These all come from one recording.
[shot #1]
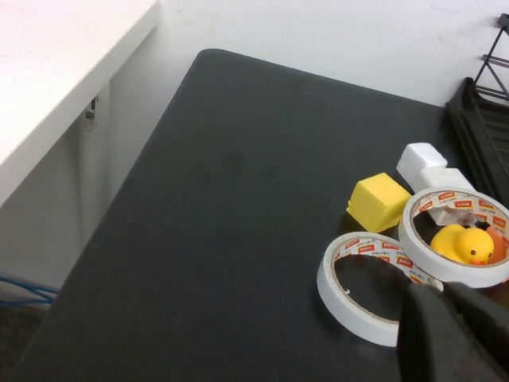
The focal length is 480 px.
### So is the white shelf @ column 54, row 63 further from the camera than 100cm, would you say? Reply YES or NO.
NO.

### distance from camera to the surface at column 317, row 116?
Roughly 57.0cm.

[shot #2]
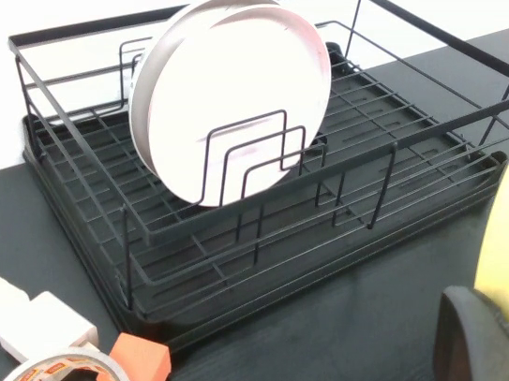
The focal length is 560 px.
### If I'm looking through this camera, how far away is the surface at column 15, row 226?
Roughly 53.0cm.

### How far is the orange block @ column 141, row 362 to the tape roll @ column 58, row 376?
Roughly 6.4cm.

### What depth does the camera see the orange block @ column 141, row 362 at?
Roughly 38.5cm.

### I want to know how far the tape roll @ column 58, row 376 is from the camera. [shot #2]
Roughly 40.0cm.

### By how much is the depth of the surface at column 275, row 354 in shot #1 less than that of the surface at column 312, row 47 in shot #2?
21.2cm.

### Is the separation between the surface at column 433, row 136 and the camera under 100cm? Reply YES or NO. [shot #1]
YES.

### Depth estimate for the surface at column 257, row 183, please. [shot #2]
Roughly 55.1cm.

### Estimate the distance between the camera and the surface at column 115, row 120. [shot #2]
Roughly 64.8cm.

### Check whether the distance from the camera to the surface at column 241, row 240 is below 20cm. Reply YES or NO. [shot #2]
NO.

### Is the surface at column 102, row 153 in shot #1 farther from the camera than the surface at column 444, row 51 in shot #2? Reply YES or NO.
NO.

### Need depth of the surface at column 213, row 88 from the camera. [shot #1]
Roughly 56.8cm.

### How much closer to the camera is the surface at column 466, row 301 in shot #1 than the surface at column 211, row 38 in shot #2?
36.1cm.

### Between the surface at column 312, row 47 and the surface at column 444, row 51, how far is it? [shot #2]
Roughly 44.1cm.

